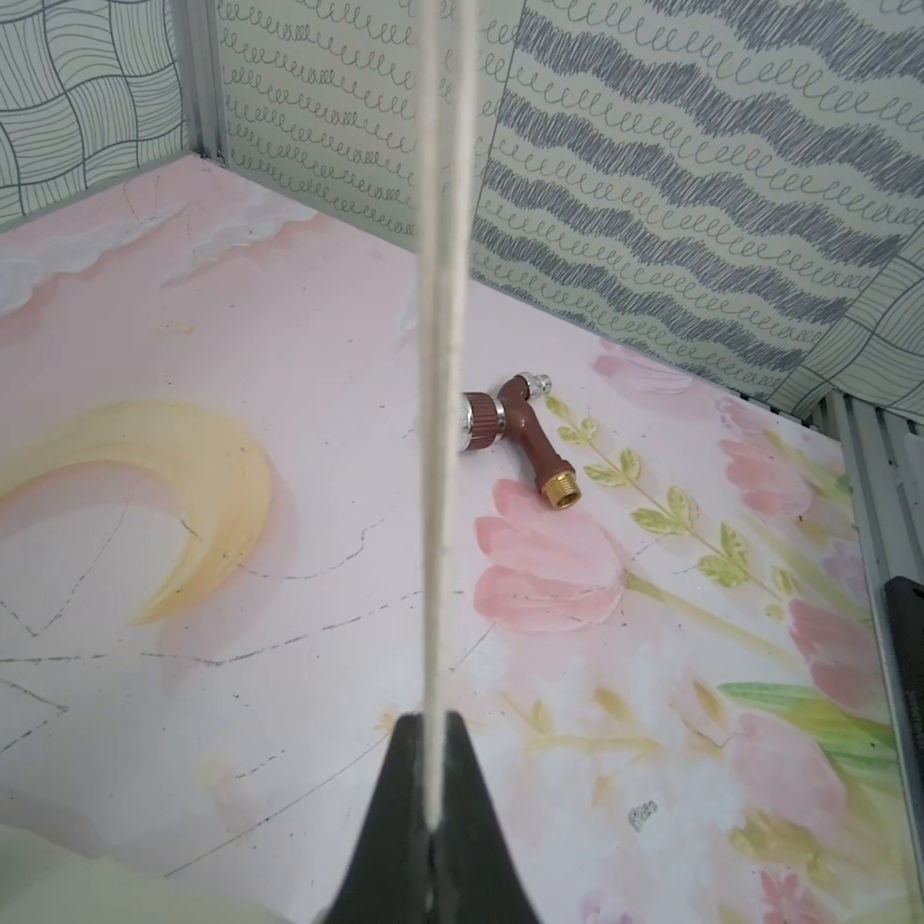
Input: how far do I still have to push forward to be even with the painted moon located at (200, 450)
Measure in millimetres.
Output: 233 mm.
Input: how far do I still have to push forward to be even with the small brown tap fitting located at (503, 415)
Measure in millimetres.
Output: 272 mm.
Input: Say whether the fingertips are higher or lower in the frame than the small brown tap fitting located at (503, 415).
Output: Lower.
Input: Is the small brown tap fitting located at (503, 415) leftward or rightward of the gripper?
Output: Right.
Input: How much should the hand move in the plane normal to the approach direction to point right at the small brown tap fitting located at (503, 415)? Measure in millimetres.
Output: 51 mm to the right / 56 mm down.
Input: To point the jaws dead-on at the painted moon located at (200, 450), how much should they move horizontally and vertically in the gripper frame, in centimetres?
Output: 14.6 cm to the left / 6.3 cm down.
